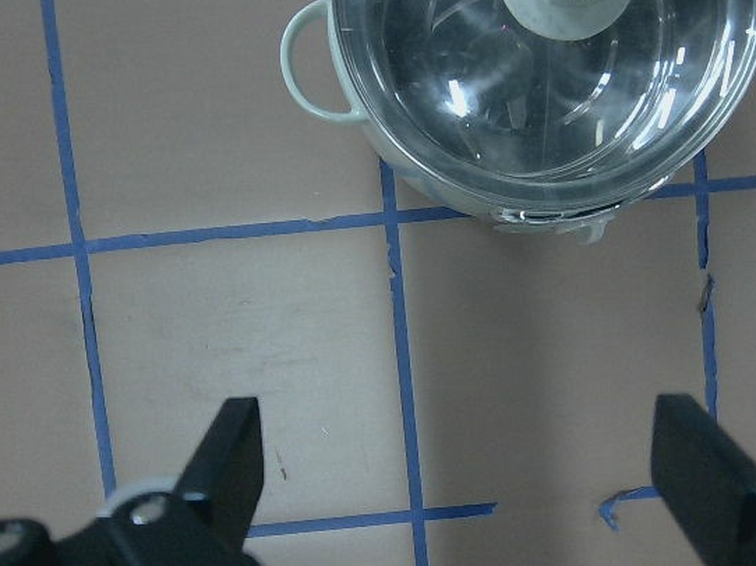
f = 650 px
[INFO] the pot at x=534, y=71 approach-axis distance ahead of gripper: 31.8 centimeters
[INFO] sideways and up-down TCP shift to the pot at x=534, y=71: right by 6.8 centimeters and up by 10.3 centimeters
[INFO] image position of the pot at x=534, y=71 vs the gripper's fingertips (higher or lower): higher
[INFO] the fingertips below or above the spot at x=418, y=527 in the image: above
